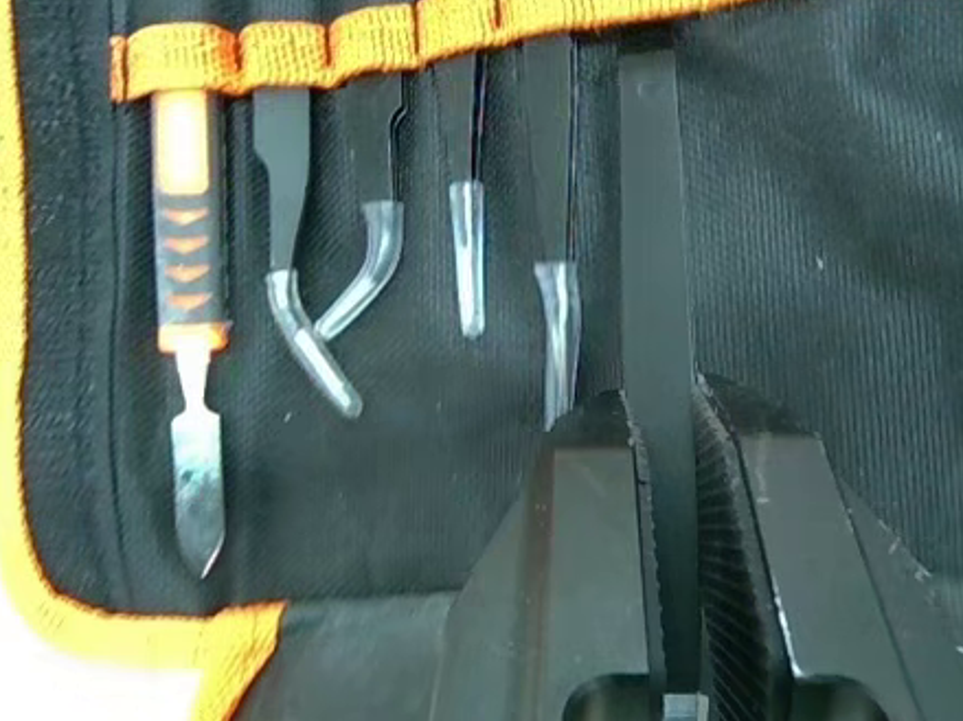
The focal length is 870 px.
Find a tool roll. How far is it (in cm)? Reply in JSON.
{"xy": [402, 123], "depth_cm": 14.2}
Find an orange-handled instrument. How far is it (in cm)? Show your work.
Pixel: (187, 150)
Edge pixels: (184, 90), (202, 576)
Size in the image = sqrt((202 - 184)^2 + (576 - 90)^2) = 486 px
Physical size ≈ 7.9 cm
Depth = focal length * physical size / size in the image = 870 * 7.9 / 486 = 14.1 cm
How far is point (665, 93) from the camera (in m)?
0.128
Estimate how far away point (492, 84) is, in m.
0.135
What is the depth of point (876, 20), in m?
0.122
